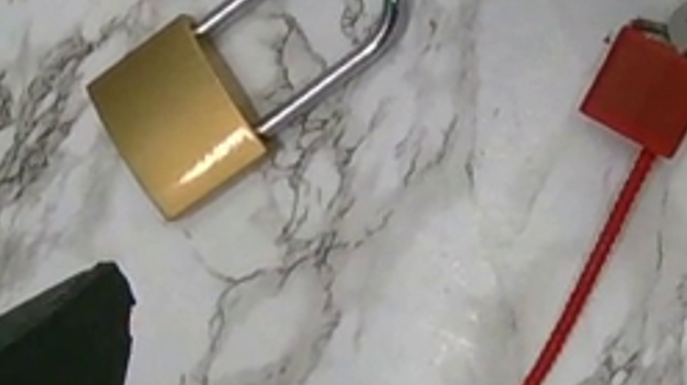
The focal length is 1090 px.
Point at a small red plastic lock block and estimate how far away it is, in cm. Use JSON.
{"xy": [649, 92], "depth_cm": 33.4}
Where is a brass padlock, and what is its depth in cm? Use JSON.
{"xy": [175, 112], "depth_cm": 36.8}
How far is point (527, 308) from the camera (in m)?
0.37
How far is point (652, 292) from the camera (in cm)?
35.7
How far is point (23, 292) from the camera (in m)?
0.40
